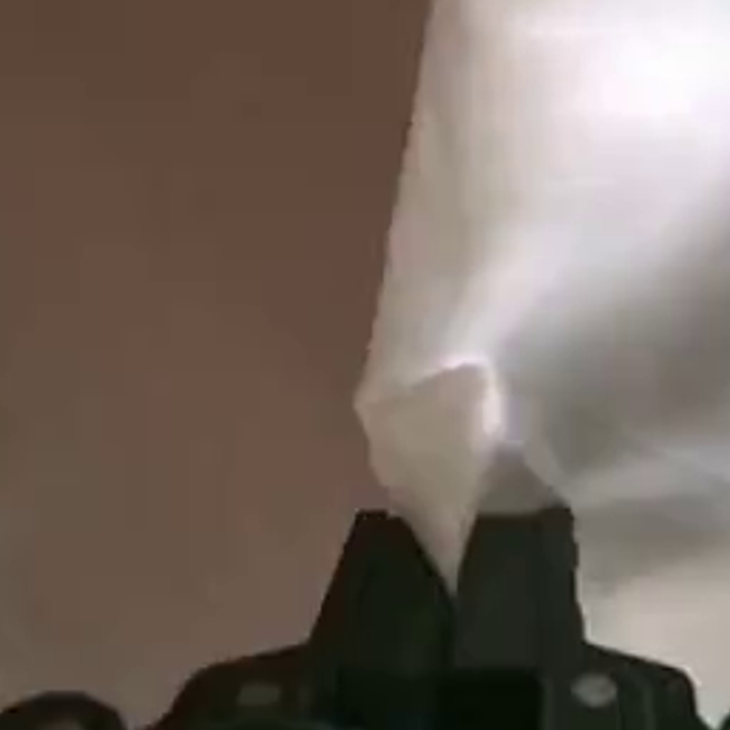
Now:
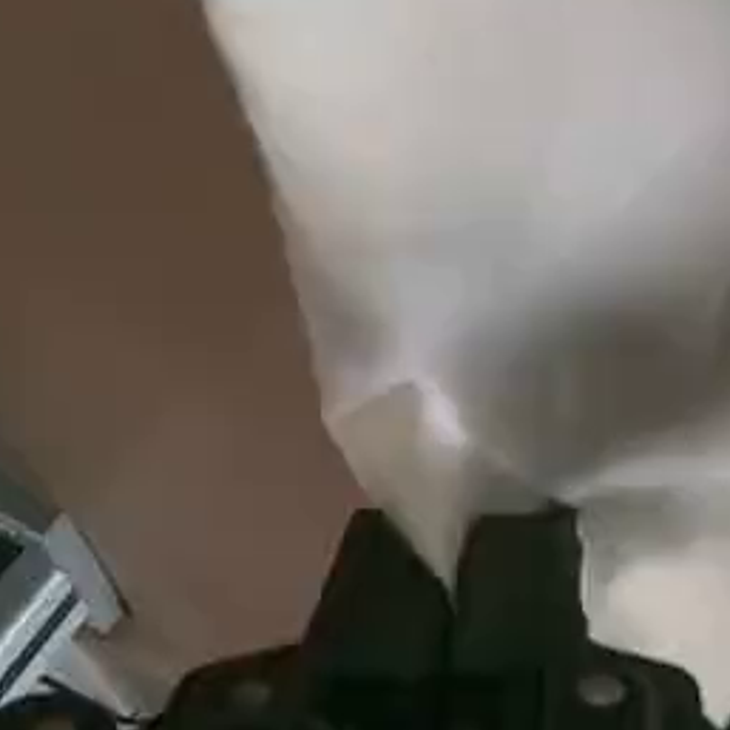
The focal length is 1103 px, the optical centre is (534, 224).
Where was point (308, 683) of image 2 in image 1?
on the gripper
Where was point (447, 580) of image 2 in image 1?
on the gripper
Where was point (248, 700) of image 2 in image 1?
on the gripper
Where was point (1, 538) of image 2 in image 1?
out of view
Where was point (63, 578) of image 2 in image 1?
out of view
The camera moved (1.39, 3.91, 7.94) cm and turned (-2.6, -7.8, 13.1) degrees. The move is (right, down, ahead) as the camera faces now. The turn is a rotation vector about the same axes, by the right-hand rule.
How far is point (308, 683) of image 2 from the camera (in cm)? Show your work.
Match in image 1: it moves with the camera, so can't triangulate
Depth by eye ≈ 10.6 cm
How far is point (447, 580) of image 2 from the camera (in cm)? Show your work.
Match in image 1: it moves with the camera, so can't triangulate
Depth by eye ≈ 13.1 cm
